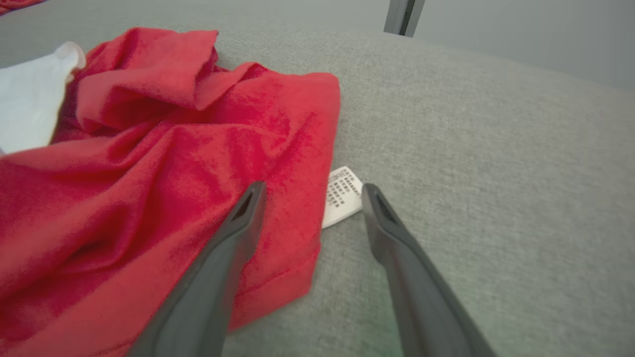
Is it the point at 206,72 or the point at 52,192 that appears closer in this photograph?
the point at 52,192

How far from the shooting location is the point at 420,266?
2.70 inches

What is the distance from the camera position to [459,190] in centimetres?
12.1

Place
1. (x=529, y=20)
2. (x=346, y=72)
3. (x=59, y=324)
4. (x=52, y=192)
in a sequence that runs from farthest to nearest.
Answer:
(x=529, y=20), (x=346, y=72), (x=52, y=192), (x=59, y=324)

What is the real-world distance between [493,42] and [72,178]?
62.5 centimetres

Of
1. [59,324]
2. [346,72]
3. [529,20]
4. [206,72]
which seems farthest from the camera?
[529,20]

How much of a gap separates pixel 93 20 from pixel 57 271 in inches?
11.47

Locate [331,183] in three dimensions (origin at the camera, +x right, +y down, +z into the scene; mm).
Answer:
(8, 4, 118)

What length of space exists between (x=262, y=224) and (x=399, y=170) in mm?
75

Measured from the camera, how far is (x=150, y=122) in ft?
0.379

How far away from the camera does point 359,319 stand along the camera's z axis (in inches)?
3.39

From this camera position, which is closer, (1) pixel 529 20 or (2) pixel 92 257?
(2) pixel 92 257

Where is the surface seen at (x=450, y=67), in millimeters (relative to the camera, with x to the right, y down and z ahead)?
(116, -94, 206)

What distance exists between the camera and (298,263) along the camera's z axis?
0.308 feet

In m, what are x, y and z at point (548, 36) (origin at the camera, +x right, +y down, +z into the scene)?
(0.420, -0.252, 0.411)

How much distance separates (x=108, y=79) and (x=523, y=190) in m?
0.215

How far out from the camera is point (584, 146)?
0.495ft

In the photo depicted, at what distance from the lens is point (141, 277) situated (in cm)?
8.3

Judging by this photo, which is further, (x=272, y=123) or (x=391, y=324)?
(x=272, y=123)

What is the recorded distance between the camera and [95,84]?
4.48 inches

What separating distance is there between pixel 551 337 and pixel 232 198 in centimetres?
13.3

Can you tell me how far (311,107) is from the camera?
12.9 cm

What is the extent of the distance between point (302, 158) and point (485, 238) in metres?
0.091
